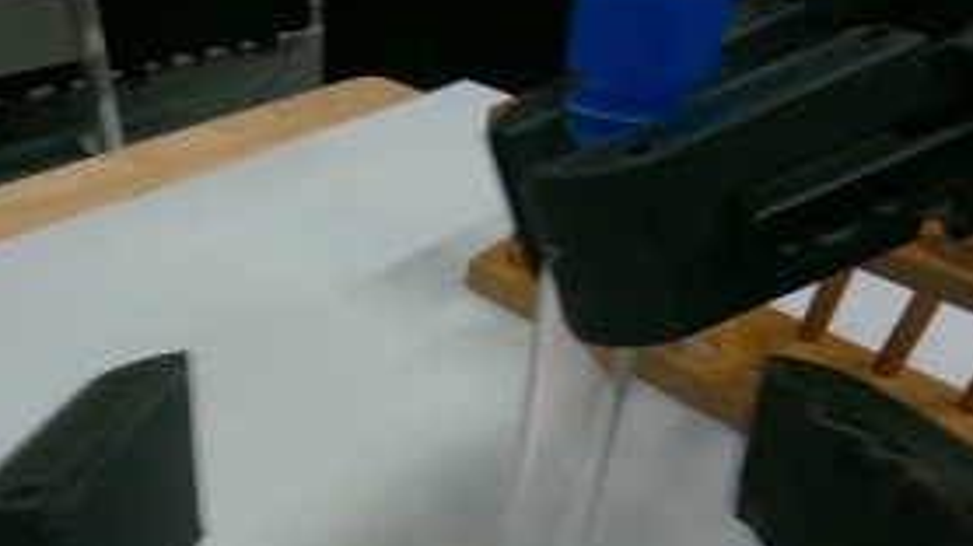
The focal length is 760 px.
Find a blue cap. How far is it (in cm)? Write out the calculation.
Pixel: (649, 36)
Endpoints: (568, 50), (719, 50)
Apparent size = 719 − 568 = 151 px
Actual size ≈ 1.6 cm
Depth = focal length × actual size / apparent size = 760 × 1.6 / 151 = 8.1 cm
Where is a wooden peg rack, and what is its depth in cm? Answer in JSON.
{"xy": [911, 330], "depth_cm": 28.0}
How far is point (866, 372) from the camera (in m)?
0.301
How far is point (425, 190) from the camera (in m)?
0.427
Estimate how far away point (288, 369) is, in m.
0.304
